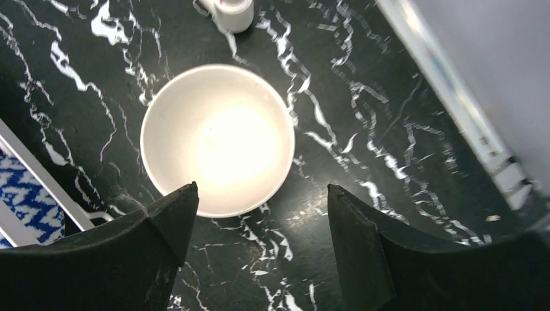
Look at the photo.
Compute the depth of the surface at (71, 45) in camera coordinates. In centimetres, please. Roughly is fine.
I'd estimate 26 cm.

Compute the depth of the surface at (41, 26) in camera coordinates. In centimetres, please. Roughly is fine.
I'd estimate 26 cm.

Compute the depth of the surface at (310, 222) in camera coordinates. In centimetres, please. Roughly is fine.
I'd estimate 28 cm.

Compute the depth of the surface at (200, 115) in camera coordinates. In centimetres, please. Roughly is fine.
I'd estimate 25 cm.

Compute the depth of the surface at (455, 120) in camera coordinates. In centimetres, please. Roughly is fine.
I'd estimate 29 cm.

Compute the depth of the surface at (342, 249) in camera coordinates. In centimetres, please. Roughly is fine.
I'd estimate 12 cm.

